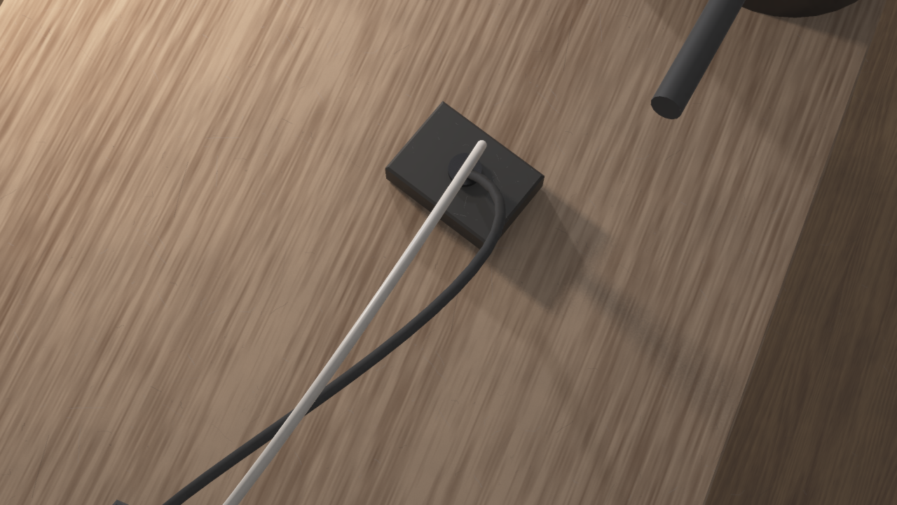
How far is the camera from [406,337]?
2.530 ft

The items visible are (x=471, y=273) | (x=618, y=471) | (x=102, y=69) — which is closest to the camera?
(x=471, y=273)

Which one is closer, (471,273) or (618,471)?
(471,273)

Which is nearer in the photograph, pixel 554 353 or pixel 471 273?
pixel 471 273

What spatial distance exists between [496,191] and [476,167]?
0.083 metres

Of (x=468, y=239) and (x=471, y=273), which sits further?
(x=468, y=239)

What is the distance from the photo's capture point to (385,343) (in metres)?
0.770

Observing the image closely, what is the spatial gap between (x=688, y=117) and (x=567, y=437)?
0.874 ft

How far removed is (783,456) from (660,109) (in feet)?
3.611

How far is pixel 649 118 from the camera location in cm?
100.6

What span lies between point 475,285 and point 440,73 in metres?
0.173

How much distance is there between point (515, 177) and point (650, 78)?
14.4 cm

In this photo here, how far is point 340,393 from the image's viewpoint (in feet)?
3.096

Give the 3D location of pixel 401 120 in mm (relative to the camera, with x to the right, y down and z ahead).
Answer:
(-36, -102, 1004)

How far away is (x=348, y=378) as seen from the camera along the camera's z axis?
767 mm

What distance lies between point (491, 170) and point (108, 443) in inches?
13.37

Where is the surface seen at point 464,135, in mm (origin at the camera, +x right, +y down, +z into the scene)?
(12, -87, 972)

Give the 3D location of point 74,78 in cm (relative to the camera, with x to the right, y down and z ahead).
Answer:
(-29.0, -13.5, 101.3)

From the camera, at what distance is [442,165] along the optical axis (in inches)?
38.01

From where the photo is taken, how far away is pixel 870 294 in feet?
6.271

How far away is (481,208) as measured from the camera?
956mm

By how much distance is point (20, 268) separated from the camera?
969mm

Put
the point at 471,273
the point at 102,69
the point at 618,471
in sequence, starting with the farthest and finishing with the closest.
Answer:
1. the point at 102,69
2. the point at 618,471
3. the point at 471,273
